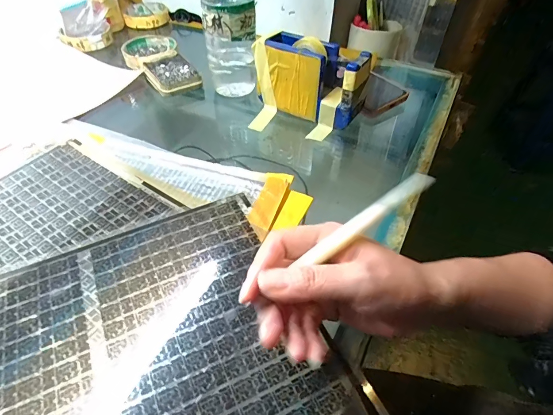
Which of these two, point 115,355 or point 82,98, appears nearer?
point 115,355

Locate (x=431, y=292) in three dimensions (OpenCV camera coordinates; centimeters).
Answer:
(9.5, 5.2, 21.4)

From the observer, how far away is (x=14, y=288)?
0.876 ft

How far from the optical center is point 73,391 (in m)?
0.22

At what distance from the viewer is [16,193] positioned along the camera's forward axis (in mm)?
342

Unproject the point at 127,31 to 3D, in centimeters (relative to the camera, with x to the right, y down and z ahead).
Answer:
(-29.3, -34.6, 68.8)

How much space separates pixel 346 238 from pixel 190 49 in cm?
65.6

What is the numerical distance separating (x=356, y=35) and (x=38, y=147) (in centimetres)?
51.3

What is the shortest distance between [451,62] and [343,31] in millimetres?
412

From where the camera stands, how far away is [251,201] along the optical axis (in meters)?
0.33

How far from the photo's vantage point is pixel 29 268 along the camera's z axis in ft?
0.92

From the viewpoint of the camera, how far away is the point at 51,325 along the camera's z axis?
0.25 meters

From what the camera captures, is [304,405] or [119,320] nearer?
[304,405]

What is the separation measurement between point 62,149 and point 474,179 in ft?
1.88

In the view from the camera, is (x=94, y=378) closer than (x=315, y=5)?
Yes

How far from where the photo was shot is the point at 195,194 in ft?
1.13

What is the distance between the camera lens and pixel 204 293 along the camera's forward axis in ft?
0.87

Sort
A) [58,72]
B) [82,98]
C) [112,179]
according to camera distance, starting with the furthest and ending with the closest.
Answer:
[58,72] → [82,98] → [112,179]

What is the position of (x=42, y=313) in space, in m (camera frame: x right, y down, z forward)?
(-0.169, 0.077, 0.253)

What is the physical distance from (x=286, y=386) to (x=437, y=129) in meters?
0.36

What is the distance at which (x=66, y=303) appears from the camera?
25.8 cm

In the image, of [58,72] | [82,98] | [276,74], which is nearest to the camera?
[276,74]

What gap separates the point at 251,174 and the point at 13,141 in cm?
27.9
